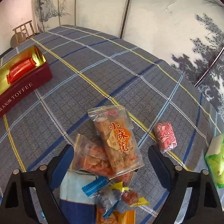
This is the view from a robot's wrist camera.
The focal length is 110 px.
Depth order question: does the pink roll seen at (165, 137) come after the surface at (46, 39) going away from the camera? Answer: No.
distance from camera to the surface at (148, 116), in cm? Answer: 20.5cm.
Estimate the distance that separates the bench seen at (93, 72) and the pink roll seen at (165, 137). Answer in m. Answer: 0.215m.
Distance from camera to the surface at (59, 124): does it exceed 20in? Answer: No.
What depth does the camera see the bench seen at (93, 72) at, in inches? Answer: 9.8in.
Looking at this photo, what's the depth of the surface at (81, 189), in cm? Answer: 11.5cm.
